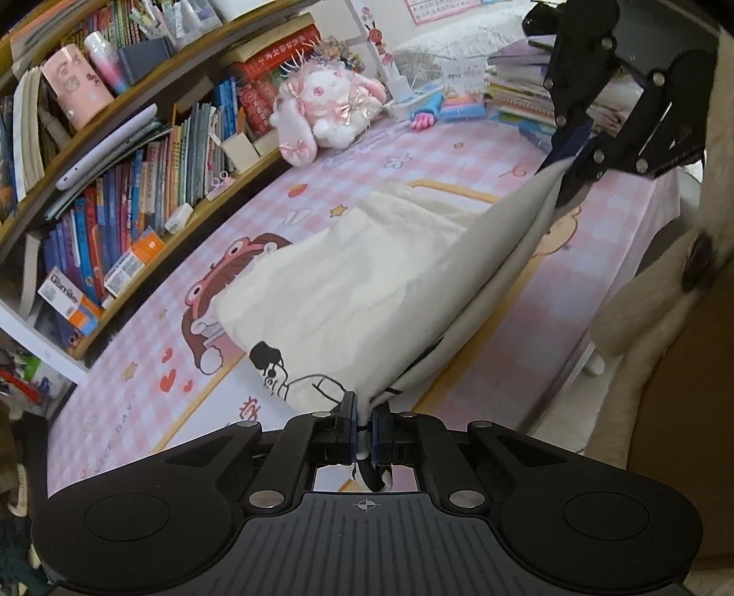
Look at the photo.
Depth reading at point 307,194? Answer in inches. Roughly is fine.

approximately 20 in

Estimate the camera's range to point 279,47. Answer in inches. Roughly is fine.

approximately 22 in

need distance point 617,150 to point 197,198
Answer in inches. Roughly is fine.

approximately 28 in

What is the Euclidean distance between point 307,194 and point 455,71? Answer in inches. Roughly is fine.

approximately 15 in

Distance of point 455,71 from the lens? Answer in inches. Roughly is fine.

approximately 20 in

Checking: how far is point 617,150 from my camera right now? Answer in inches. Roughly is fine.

approximately 5 in

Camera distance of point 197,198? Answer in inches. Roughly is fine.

approximately 24 in

